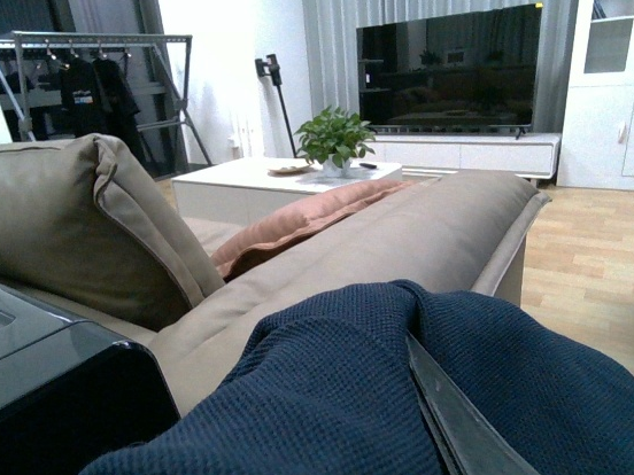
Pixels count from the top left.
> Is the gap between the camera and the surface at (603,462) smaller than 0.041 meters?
no
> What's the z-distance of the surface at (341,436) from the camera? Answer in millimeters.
63 millimeters
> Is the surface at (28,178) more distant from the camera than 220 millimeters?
yes
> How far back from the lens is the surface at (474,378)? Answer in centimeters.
9.8 centimeters
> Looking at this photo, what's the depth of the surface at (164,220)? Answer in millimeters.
580 millimeters
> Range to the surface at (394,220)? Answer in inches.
26.8 inches
